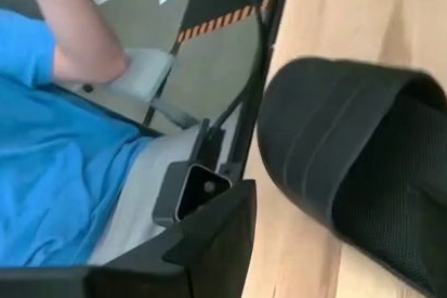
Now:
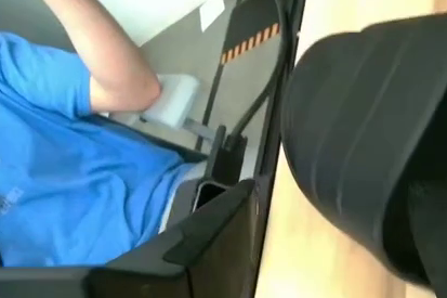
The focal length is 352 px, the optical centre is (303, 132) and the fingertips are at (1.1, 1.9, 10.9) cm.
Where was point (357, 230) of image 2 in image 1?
[313, 209]
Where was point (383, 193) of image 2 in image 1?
[333, 186]
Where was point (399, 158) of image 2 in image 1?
[345, 166]
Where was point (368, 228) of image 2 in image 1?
[322, 209]
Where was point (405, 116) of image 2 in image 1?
[355, 135]
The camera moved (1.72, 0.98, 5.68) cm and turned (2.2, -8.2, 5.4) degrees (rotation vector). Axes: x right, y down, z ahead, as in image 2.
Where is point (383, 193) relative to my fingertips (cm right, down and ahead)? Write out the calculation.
Same point in image 1: (333, 186)
Lens distortion: small, but there's too little parallax to triangulate reliably
Depth by eye ≈ 11.3 cm
Right of the camera = (x − centre x) × depth / focal length = (383 − 303) × 11.3 / 352 = 2.6 cm
Down from the camera = (y − centre y) × depth / focal length = (193 − 132) × 11.3 / 352 = 2.0 cm
From the fingertips = (right, down, depth) − fingertips = (2.6, 2.0, 11.3) − (1.1, 1.9, 10.9) = (1.5, 0.1, 0.4) cm
Between the fingers? yes
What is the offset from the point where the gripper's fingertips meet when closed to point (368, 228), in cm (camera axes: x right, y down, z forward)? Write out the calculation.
Same point in image 1: (322, 209)
Lens distortion: small
Without the rotation = (322, 209) rotated by (-2.2, 8.2, -5.4) degrees = (382, 220)
Disparity in x = 382 − 368 = 14 px
Pixels from centre = 382 − 303 = 79 px
Depth = (focal length × move right − pixels from centre × move ahead) / disparity = (352 × 1.72 − 79 × 5.68) / 14 = (605.44 − 448.72) / 14 = 156.72 / 14 = 11.2 cm
Right of the camera = (x − centre x) × depth / focal length = (368 − 303) × 11.2 / 352 = 2.1 cm
Down from the camera = (y − centre y) × depth / focal length = (228 − 132) × 11.2 / 352 = 3.1 cm
From the fingertips = (right, down, depth) − fingertips = (2.1, 3.1, 11.2) − (1.1, 1.9, 10.9) = (1.0, 1.2, 0.3) cm
Between the fingers? maybe
